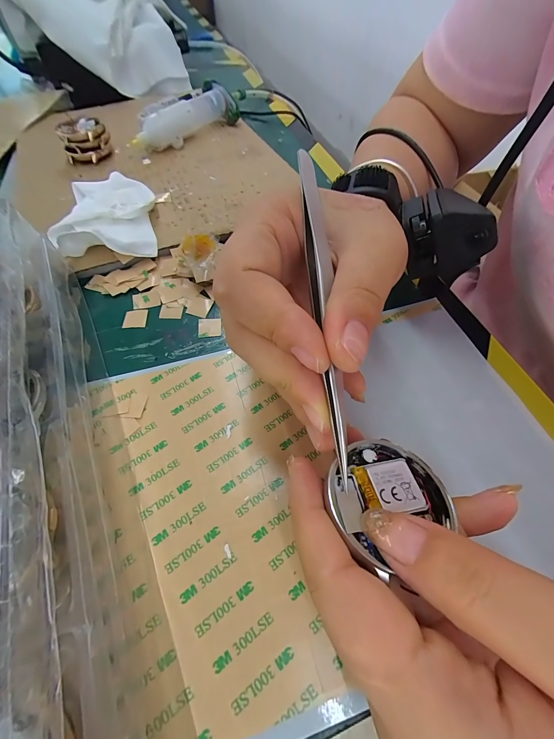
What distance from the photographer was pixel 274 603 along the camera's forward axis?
0.410 ft

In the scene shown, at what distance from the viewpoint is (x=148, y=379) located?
0.184m

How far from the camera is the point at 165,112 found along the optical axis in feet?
1.051

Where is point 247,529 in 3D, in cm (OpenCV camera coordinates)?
(-1.3, 7.3, 14.0)

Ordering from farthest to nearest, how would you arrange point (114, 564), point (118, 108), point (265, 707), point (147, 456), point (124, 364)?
1. point (118, 108)
2. point (124, 364)
3. point (147, 456)
4. point (114, 564)
5. point (265, 707)

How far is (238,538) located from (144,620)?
0.046 meters

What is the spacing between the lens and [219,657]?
11.7 centimetres

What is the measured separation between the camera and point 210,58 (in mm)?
569

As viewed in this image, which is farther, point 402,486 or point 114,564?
point 114,564

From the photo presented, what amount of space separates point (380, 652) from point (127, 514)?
0.119 m

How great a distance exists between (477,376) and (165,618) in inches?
7.80

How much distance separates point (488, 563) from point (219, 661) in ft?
0.346

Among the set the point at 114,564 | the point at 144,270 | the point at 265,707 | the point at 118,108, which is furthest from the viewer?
the point at 118,108

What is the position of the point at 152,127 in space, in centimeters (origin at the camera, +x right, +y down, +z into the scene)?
(-12.7, -24.6, 31.3)

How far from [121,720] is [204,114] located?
0.478m

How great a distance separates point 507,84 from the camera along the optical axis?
19.2 centimetres

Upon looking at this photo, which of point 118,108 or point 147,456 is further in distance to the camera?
point 118,108

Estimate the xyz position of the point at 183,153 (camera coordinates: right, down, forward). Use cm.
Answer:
(-10.0, -23.1, 32.8)

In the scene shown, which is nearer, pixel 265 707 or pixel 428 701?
pixel 428 701

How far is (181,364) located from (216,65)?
67.1 centimetres

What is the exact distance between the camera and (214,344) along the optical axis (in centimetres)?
20.0

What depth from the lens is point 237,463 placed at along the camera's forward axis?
0.515 ft

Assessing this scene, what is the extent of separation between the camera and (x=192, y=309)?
0.708ft
